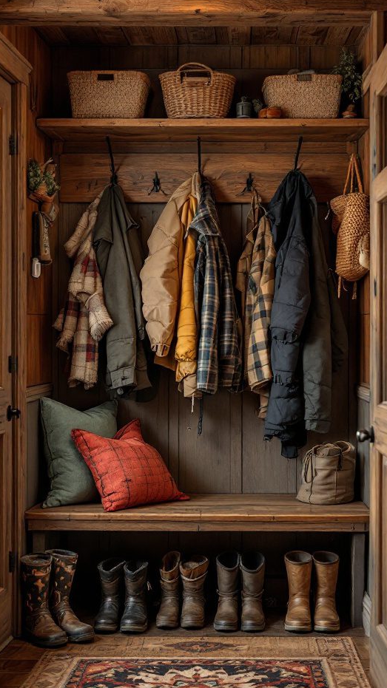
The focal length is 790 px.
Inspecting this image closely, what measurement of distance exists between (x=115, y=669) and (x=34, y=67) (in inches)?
106

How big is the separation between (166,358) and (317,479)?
3.00ft

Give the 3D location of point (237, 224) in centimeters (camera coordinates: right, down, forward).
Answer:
(22, -60, 397)

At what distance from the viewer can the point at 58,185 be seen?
3.98 m

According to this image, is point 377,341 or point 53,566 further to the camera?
point 53,566

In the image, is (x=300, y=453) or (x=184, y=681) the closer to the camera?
(x=184, y=681)

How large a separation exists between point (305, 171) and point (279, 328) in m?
0.91

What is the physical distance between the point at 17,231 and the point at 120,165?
0.86 metres

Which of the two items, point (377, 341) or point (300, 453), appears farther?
point (300, 453)

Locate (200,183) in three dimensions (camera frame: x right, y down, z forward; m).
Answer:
(0.03, -0.79, 3.85)

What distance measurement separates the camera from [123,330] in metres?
3.74

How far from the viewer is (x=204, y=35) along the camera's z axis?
3833 mm

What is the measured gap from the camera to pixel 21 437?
133 inches

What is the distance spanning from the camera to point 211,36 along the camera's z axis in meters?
3.85

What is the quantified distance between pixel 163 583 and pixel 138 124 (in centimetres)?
209

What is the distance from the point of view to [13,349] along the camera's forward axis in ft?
11.0

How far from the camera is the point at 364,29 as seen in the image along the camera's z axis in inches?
142

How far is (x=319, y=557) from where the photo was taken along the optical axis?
11.9 feet

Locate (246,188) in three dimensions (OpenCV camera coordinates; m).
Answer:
(0.27, -0.78, 3.93)

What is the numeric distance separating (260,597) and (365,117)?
2.26 m

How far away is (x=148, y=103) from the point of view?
12.9 ft
